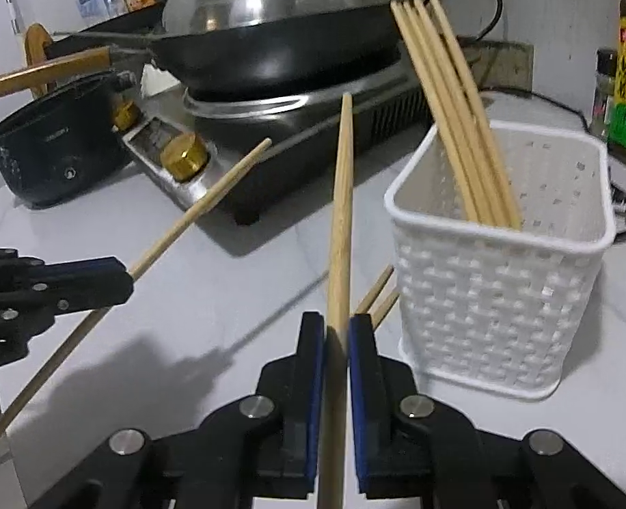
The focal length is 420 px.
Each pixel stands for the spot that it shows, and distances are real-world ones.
The Euclidean distance from pixel x=398, y=337 to pixel x=543, y=270 measures five inches.
Measured from the camera, pixel x=115, y=285 is eight inches away.
The range from the camera to pixel x=98, y=365 is eleven inches.
